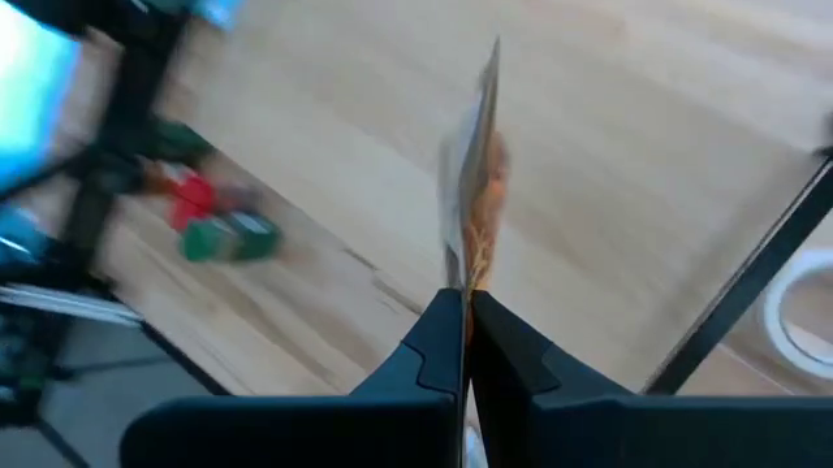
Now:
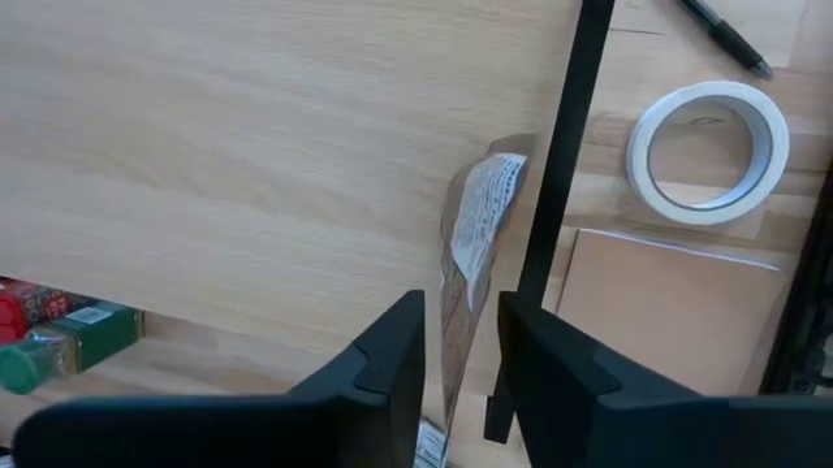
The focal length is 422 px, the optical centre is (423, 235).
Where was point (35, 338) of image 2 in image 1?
[215, 225]
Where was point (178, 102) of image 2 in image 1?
[455, 104]
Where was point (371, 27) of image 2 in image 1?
[636, 113]
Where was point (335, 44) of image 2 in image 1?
[601, 114]
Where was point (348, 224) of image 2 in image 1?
[545, 247]
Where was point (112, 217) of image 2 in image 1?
[355, 164]
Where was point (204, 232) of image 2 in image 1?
[424, 205]
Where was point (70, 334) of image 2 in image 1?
[237, 233]
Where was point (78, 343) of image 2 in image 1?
[240, 243]
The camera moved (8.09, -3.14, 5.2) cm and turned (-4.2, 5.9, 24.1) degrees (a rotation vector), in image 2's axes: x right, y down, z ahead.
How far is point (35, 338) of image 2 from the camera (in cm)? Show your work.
Match in image 1: (215, 225)
Lens distortion: small
Without the rotation = (215, 225) rotated by (4.2, -5.9, -24.1) degrees = (169, 293)
Disparity in x = 169 - 35 = 134 px
Pixels from centre = 169 - 423 = -254 px
Depth = (focal length · move right - pixels from centre · move ahead) / disparity = (422 · 8.09 - (-254) · 5.2) / 134 = (3413.98 - (-1320.8)) / 134 = 4734.78 / 134 = 35.3 cm
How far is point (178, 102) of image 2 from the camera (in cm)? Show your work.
Match in image 1: (455, 104)
Lens distortion: small
Without the rotation = (455, 104) rotated by (4.2, -5.9, -24.1) degrees = (348, 77)
Disparity in x = 348 - 178 = 170 px
Pixels from centre = 348 - 423 = -75 px
Depth = (focal length · move right - pixels from centre · move ahead) / disparity = (422 · 8.09 - (-75) · 5.2) / 170 = (3413.98 - (-390)) / 170 = 3803.98 / 170 = 22.4 cm
